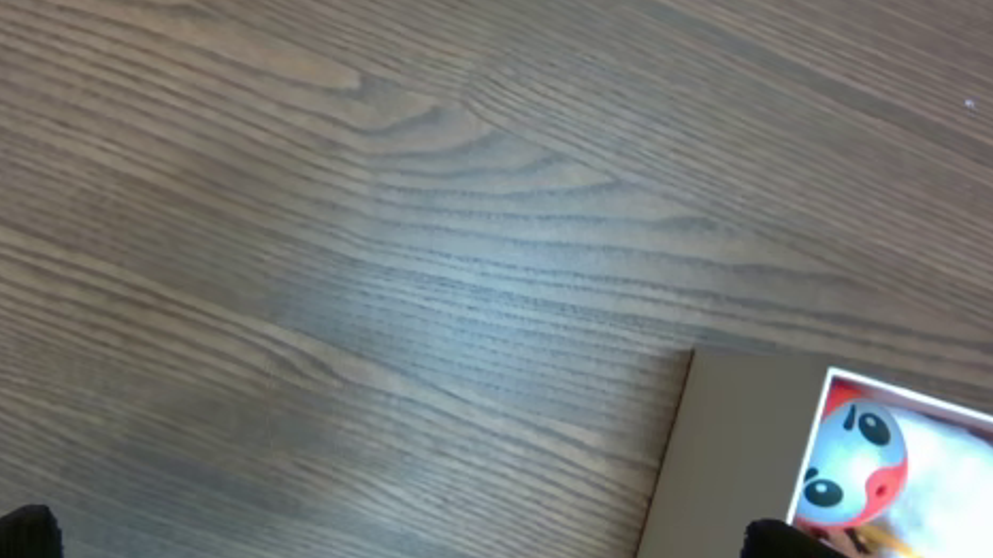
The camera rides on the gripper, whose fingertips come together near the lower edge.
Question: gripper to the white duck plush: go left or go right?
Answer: right

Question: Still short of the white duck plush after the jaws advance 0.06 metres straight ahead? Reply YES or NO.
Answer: YES.

